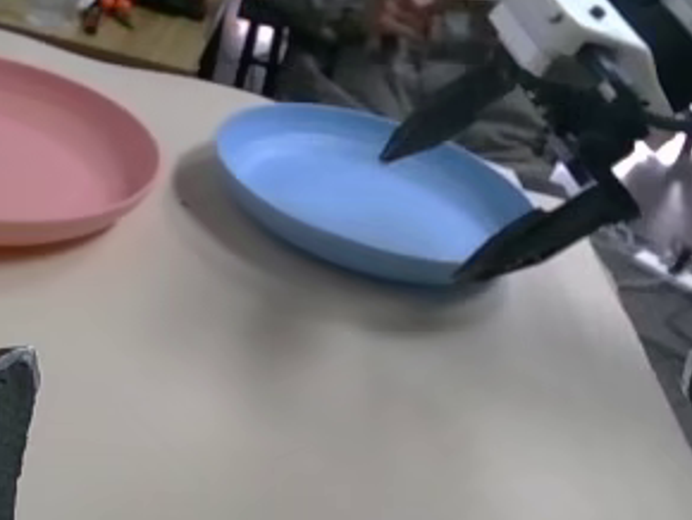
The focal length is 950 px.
Operator: Need the camera-distance difference: the spot at pixel (344, 230) minus the spot at pixel (51, 296).
Robot: 13 centimeters
Operator: Find the distance between the spot at pixel (130, 249) and the camera.
Robot: 44 centimeters
Operator: Where along the depth axis is the spot at pixel (609, 146), counting from the camera?
Robot: 40 centimeters
Operator: how much further is the spot at pixel (79, 32) than the spot at pixel (650, 475) from the cam
Robot: 89 centimeters
Operator: So how far away from us is the spot at pixel (492, 218) in this picture?
Robot: 58 centimeters
Operator: Distance, the spot at pixel (609, 146) to the spot at pixel (79, 32)?
Robot: 104 centimeters
Operator: How much is the distance from the spot at pixel (51, 296) to the spot at pixel (492, 218)?
Robot: 29 centimeters
